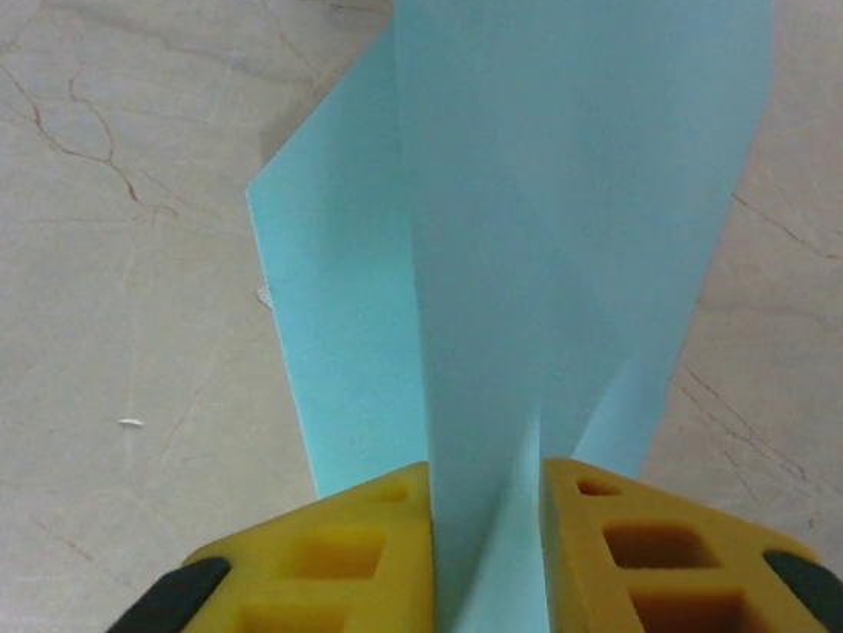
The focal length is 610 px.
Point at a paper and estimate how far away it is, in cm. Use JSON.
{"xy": [571, 165], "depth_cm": 12.4}
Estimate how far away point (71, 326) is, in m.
0.114
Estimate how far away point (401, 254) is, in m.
0.128
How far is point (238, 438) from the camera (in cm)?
11.0
